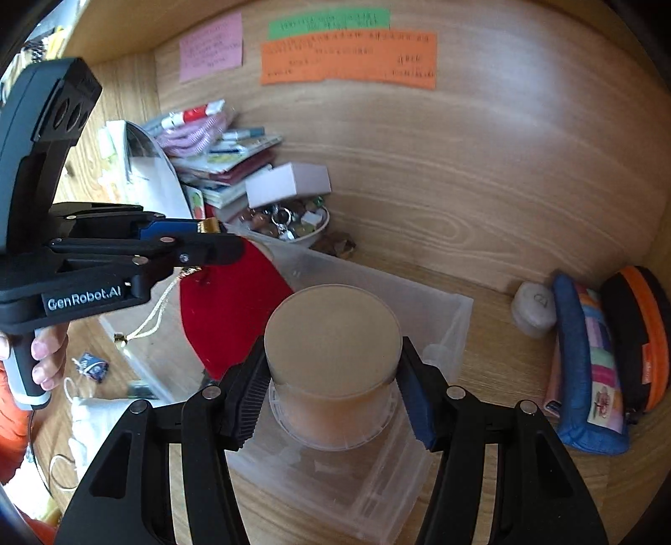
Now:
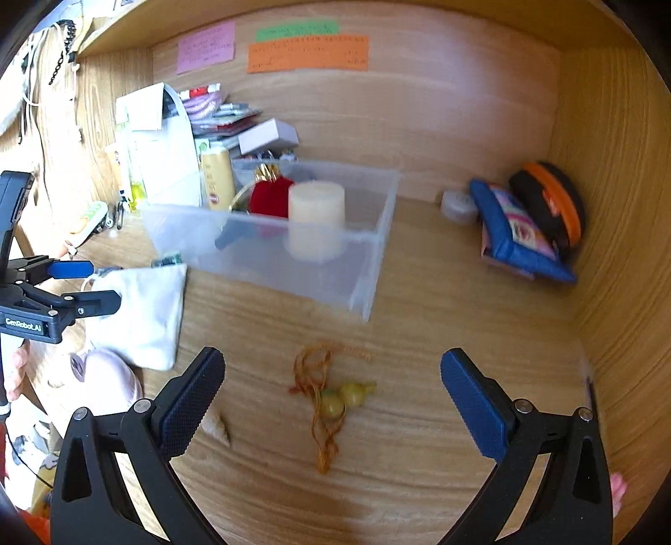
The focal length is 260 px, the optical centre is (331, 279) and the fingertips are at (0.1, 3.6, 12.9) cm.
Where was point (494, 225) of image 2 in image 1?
[574, 384]
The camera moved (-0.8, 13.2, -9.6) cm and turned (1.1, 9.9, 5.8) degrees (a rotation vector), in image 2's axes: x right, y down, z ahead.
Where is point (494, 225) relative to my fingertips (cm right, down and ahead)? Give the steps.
Match in image 1: (574, 384)
Lens distortion: too large to triangulate
Estimated depth ≈ 25.1 cm
Right of the camera ≈ 18.7 cm
Down from the camera ≈ -6.2 cm
From the fingertips = (right, down, depth) - fingertips = (18.7, -6.2, 25.1) - (0.1, 3.6, 12.9) = (18.6, -9.8, 12.2) cm
Would the fingertips close on that exact spot? no
